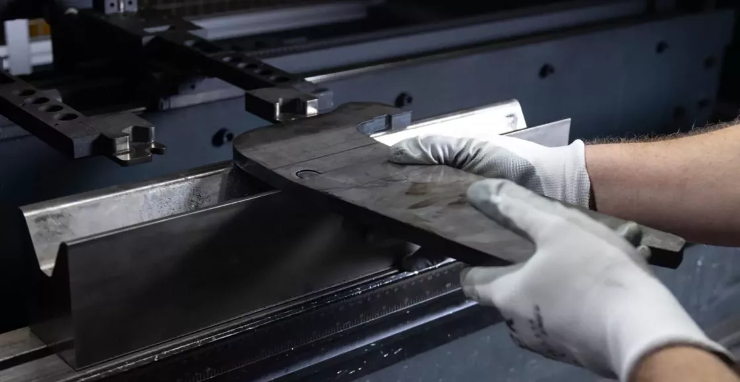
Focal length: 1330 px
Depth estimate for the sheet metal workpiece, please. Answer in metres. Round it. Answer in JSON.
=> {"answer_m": 1.04}
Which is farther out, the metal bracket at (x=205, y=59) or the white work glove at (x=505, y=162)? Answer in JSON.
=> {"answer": "metal bracket"}
